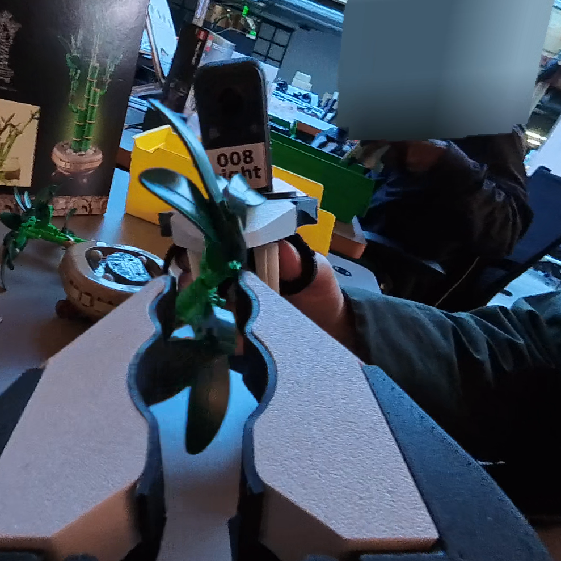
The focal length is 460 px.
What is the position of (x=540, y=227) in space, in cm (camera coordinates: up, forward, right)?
(13.1, 134.8, 66.1)

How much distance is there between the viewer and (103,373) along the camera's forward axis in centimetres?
8.8

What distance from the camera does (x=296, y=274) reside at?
0.306m

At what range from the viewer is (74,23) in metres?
0.443

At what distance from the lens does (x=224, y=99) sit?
0.295 metres

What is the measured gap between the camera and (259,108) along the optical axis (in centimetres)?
29.9

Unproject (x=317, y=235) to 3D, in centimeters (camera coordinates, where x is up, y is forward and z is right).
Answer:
(5.8, 64.2, 4.1)

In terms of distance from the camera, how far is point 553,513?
0.378 meters

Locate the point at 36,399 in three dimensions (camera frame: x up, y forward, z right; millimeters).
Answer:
(-23, 79, -47)

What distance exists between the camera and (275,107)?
181.1 centimetres

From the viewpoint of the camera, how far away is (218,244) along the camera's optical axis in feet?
0.512

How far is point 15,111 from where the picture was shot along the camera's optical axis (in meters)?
0.431
